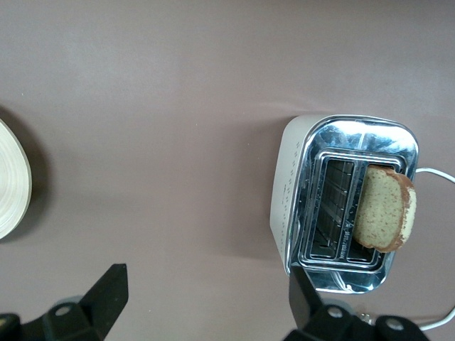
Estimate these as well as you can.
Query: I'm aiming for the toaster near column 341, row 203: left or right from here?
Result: Right.
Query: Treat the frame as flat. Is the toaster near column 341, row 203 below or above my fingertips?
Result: Above.
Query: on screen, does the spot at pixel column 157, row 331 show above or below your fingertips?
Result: Below.
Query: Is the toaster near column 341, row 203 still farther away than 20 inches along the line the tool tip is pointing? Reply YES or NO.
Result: NO.
